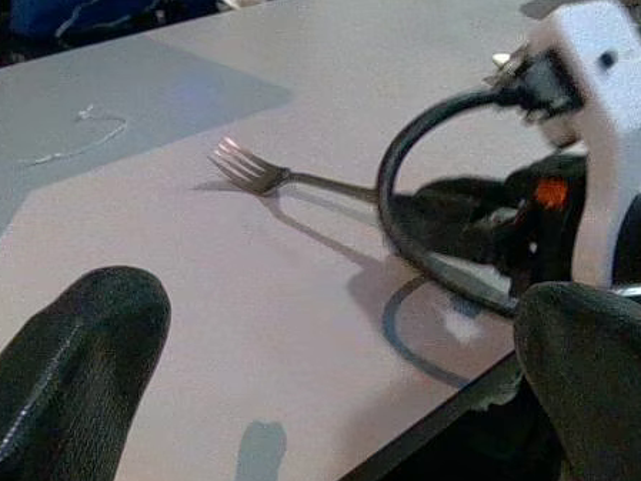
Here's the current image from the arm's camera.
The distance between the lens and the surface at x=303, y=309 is 28 centimetres.
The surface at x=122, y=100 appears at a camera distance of 54 centimetres.
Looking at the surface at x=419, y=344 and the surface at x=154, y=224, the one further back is the surface at x=154, y=224.
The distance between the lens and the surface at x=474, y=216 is 25 centimetres.
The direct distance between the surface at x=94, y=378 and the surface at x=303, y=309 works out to 21 centimetres.
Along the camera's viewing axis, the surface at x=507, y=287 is 27 centimetres out.
